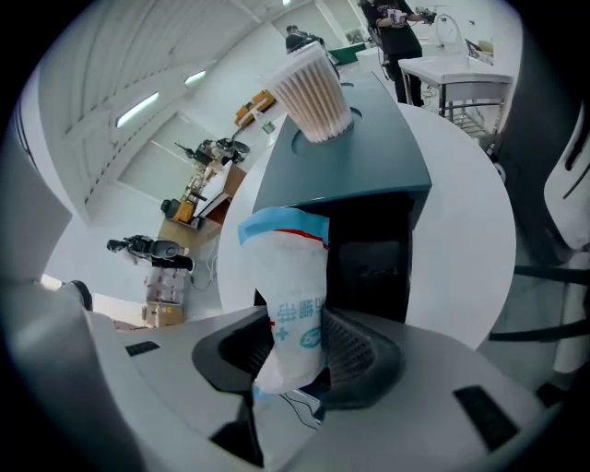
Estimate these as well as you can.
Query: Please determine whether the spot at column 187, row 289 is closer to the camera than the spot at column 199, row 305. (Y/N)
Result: N
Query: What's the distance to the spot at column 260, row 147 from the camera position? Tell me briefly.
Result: 300 cm.
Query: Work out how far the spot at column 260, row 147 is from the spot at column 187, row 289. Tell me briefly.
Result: roughly 351 cm
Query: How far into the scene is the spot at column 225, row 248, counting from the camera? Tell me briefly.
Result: Roughly 31 cm from the viewpoint.
